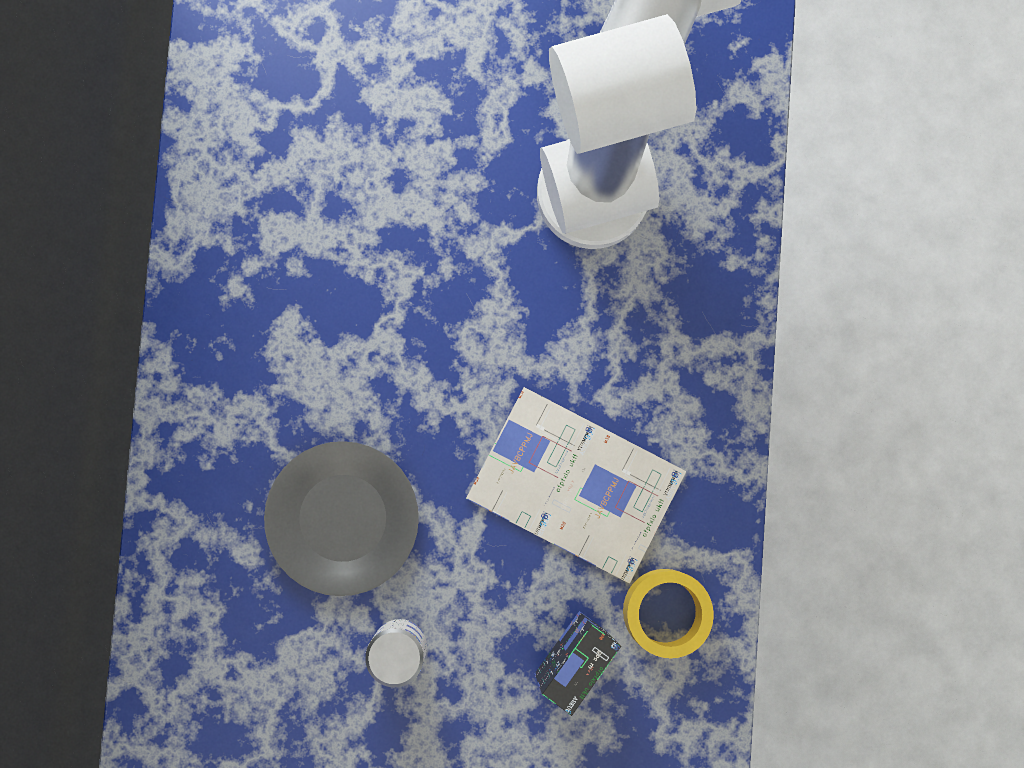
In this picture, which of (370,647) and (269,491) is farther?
(269,491)

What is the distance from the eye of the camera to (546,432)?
66.73 inches

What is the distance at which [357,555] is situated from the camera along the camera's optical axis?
1.682 m

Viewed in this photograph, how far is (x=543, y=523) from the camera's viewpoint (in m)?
1.686

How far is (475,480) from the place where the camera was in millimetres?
1688

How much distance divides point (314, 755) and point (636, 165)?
799 mm

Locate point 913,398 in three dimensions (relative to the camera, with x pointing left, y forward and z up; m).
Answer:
(-0.691, 2.374, -0.025)

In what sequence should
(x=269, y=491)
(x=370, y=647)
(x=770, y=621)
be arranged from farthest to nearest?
(x=770, y=621) → (x=269, y=491) → (x=370, y=647)

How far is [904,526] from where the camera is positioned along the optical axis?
235.6 centimetres

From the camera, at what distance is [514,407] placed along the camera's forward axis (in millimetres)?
1696

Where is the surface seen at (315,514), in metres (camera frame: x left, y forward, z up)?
(0.240, 1.685, -0.159)

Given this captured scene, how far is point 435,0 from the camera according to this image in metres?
1.744

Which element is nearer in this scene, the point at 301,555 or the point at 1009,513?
the point at 301,555

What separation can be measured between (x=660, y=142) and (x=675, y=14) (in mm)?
388

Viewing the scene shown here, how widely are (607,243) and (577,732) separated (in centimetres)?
59.8

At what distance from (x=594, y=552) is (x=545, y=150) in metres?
0.488

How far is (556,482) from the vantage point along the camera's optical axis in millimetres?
1690
